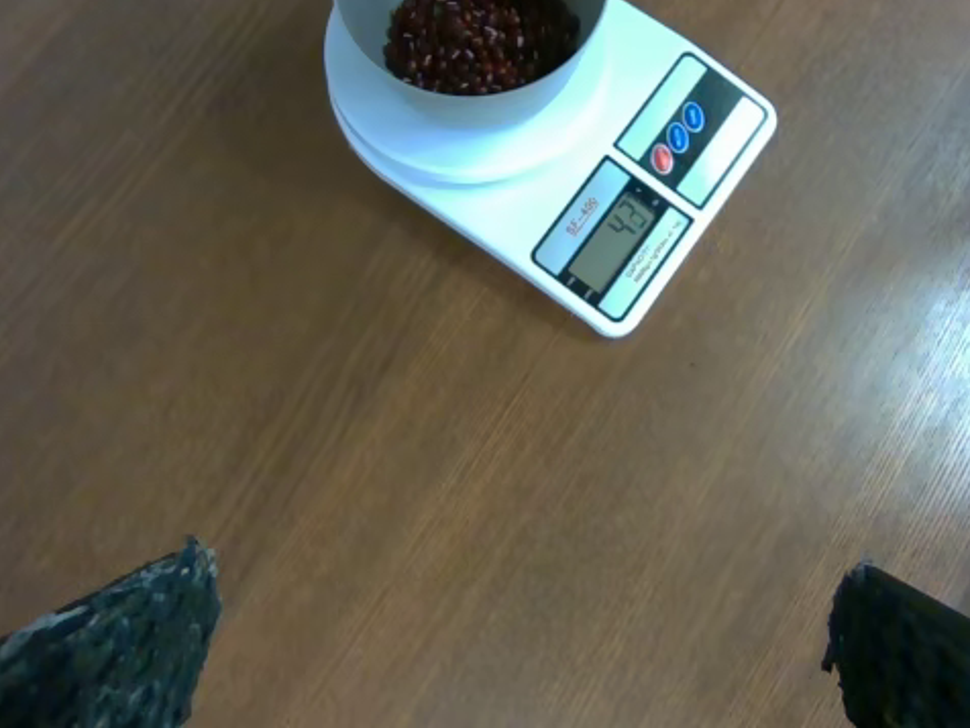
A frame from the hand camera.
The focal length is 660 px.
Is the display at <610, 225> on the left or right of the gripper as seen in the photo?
Right.
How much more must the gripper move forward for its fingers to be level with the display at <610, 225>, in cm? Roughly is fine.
26cm.
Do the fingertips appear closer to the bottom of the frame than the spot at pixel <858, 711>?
No.
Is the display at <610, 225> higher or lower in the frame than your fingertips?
Higher.
